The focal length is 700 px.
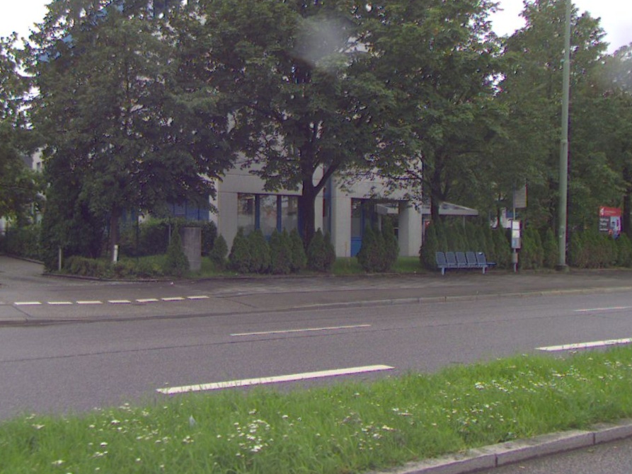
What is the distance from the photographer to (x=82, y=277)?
1822cm

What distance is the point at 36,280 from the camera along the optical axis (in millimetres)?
16686

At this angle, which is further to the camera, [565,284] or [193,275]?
[565,284]

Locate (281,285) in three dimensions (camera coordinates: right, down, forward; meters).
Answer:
(-0.97, 1.22, 18.60)

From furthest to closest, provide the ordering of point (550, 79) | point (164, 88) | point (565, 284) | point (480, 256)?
1. point (550, 79)
2. point (480, 256)
3. point (565, 284)
4. point (164, 88)

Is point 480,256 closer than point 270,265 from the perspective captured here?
No

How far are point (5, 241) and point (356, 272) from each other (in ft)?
69.7

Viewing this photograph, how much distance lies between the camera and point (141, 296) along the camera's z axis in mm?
15733

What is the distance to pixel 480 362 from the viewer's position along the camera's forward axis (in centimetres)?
702

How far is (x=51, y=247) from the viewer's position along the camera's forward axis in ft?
79.1

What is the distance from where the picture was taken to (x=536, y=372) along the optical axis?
6.47 metres

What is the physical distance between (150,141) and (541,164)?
18.2 metres

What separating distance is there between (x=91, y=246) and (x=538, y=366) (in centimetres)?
2043

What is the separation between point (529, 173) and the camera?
28.0m

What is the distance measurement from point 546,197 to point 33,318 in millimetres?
25976

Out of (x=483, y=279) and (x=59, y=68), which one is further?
(x=483, y=279)

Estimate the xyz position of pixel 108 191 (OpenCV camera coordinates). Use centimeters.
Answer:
(-610, -131, 1984)

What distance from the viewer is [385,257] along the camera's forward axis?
25150 mm

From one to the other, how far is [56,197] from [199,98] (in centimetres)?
778

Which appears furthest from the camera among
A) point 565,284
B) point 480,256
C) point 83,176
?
point 480,256

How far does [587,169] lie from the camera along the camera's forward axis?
32250 millimetres

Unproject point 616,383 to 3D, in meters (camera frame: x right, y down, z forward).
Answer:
(2.46, 1.18, 6.49)

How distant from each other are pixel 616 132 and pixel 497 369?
28822mm
